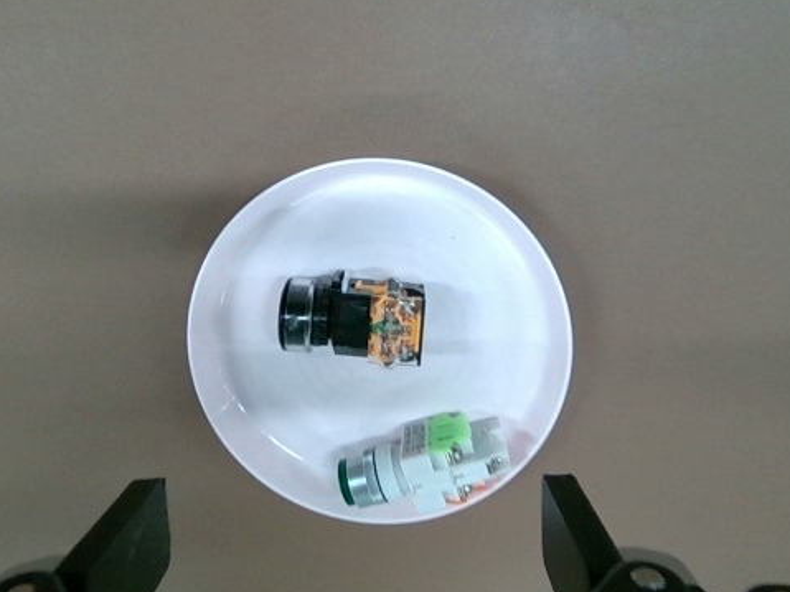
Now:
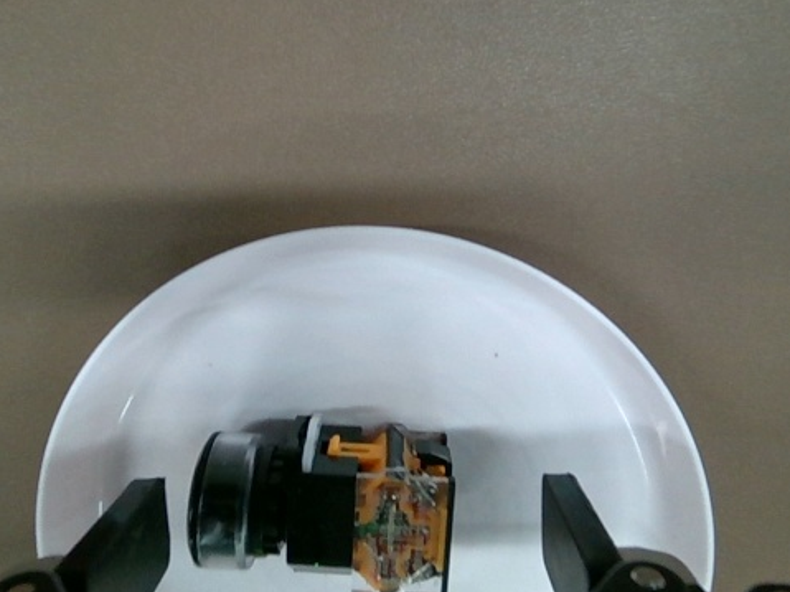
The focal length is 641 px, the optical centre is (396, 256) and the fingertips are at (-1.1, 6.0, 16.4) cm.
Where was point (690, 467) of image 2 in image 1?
[561, 310]
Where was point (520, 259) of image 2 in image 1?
[470, 182]
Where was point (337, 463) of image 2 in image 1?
[360, 291]
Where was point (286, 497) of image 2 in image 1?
[331, 309]
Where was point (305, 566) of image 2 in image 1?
[342, 347]
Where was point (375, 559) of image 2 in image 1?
[381, 344]
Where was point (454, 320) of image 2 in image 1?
[429, 216]
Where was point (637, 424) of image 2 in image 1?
[535, 284]
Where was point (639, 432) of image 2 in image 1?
[535, 289]
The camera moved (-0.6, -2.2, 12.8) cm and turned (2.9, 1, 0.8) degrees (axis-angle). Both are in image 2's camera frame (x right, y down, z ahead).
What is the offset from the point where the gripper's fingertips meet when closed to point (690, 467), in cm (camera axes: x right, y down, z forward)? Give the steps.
Same point in image 1: (561, 310)
Lens distortion: small
With the camera's turn undone = (561, 310) rotated by (-2.9, -1, -0.8) degrees = (551, 340)
Parallax in x = 551 - 690 = -139 px
Pixels from centre = 551 - 396 = 155 px
Depth = (focal length * move right - pixels from centre * move ahead) / parallax = (641 * (-0.6) - 155 * 12.8) / (-139) = (-384.6 - 1984) / (-139) = -2368.6 / (-139) = 17.0 cm
Right of the camera = (x - centre x) * depth / focal length = (690 - 396) * 17.0 / 641 = 7.8 cm
Down from the camera = (y - centre y) * depth / focal length = (467 - 256) * 17.0 / 641 = 5.6 cm
From the fingertips = (right, down, depth) - fingertips = (7.8, 5.6, 17.0) - (-1.1, 6.0, 16.4) = (8.9, -0.4, 0.6) cm
Between the fingers? no
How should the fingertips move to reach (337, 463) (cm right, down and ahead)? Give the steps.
Same point in image 1: (360, 291)
Lens distortion: small
With the camera's turn undone = (360, 291) rotated by (-2.9, -1, -0.8) degrees = (349, 324)
Parallax in y = 324 - 463 = -139 px
Pixels from centre = 324 - 256 = 68 px
Depth = (focal length * move down - pixels from centre * move ahead) / parallax = (641 * (-2.2) - 68 * 12.8) / (-139) = (-1410.2 - 870.4) / (-139) = -2280.6 / (-139) = 16.4 cm
Right of the camera = (x - centre x) * depth / focal length = (337 - 396) * 16.4 / 641 = -1.5 cm
Down from the camera = (y - centre y) * depth / focal length = (463 - 256) * 16.4 / 641 = 5.3 cm
From the fingertips = (right, down, depth) - fingertips = (-1.5, 5.3, 16.4) - (-1.1, 6.0, 16.4) = (-0.4, -0.7, 0.0) cm
Between the fingers? yes
